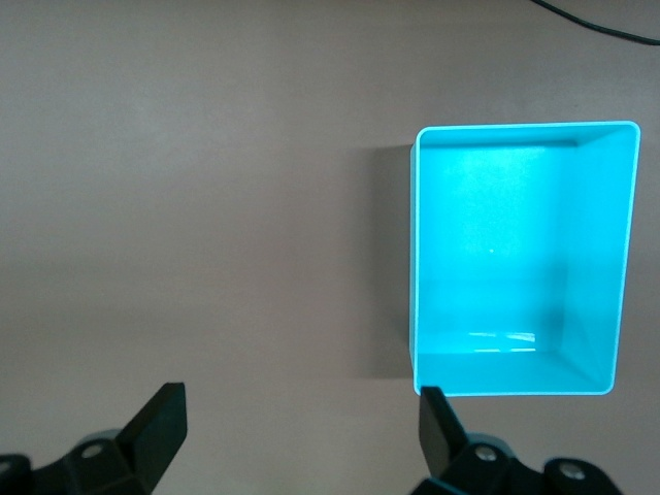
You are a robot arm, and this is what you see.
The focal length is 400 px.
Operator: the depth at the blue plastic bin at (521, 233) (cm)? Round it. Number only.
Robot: 55
